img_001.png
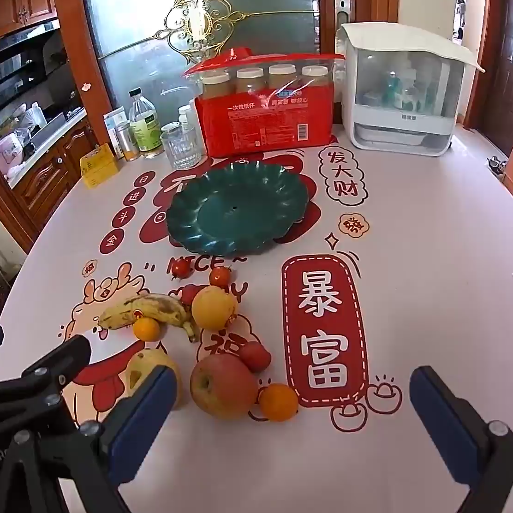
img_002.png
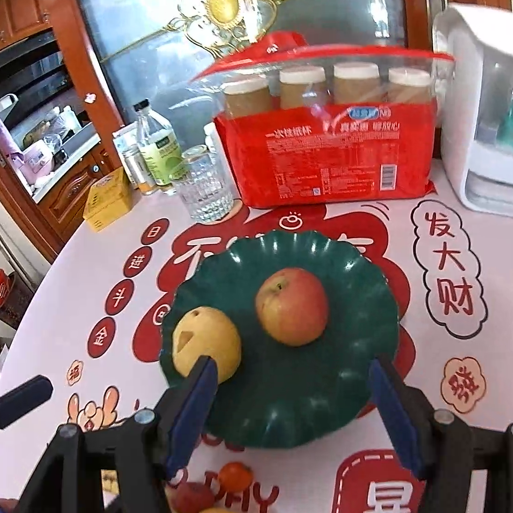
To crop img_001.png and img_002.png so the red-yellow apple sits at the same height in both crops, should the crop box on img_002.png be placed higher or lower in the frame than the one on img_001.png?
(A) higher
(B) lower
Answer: (A)
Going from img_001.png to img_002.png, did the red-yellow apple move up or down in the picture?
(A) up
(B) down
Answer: (A)
